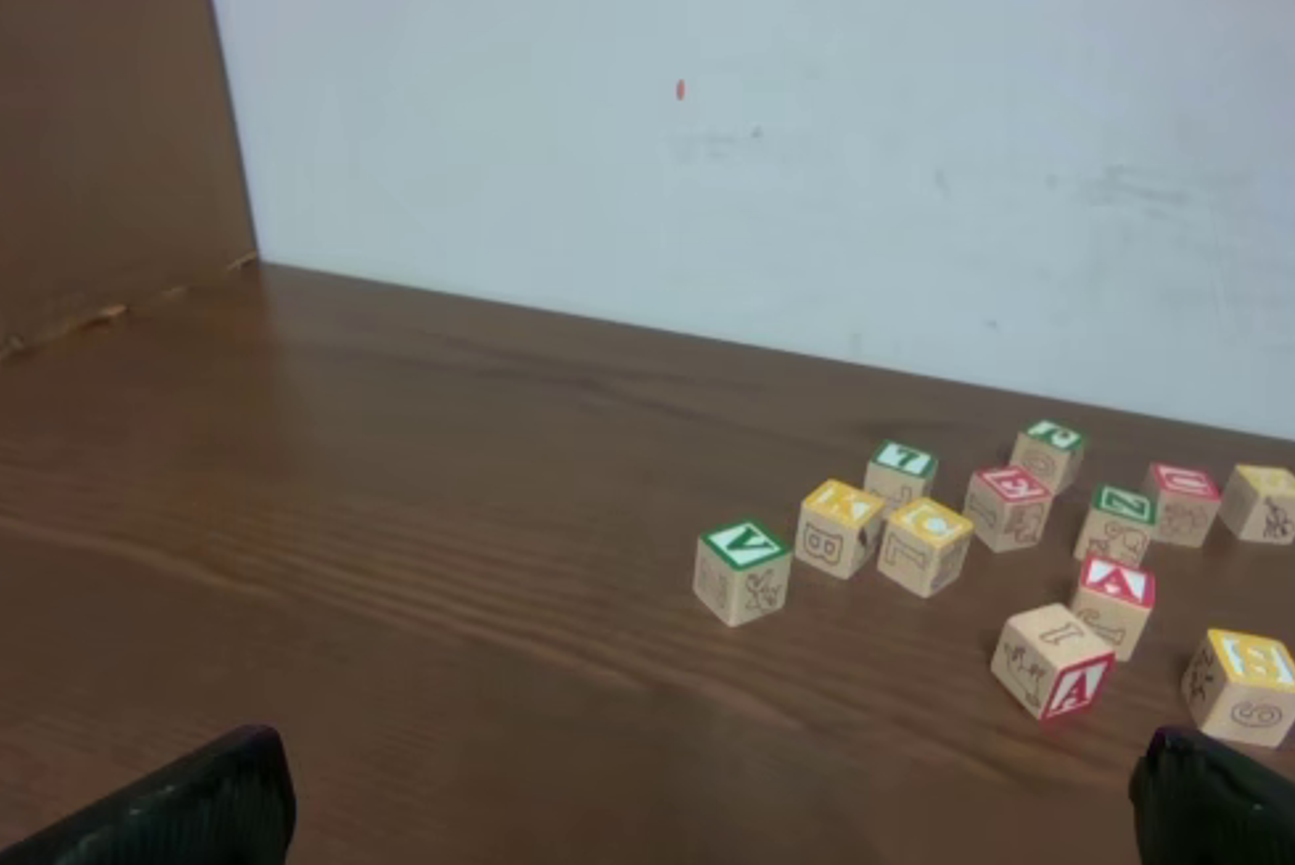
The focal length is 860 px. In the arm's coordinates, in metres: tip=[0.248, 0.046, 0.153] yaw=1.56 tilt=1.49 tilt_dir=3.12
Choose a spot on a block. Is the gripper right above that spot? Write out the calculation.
Block: at (1243, 681)
Going straight down, the gripper lands: below the image
Offset right in the image ~ 0.214 m
Offset up in the image ~ 0.168 m
Image right, in the arm's axes = (cos(yaw), sin(yaw)) = (cos(1.56), sin(1.56)) = (0.011, 1.000)
Image up, in the arm's axes = (-sin(yaw), cos(yaw)) = (-1.000, 0.011)
Move = offset right * image right + offset up * image up = 0.214 * (0.011, 1.000) + 0.168 * (-1.000, 0.011) = (-0.166, 0.216) m
Goal = tip + move = (0.248, 0.046) + (-0.166, 0.216) = (0.082, 0.262) m
Length of the move = sqrt((-0.166)**2 + 0.216**2) = 0.272 m
Lined up (within 0.02 m)? 0.272 >= 0.02, so no
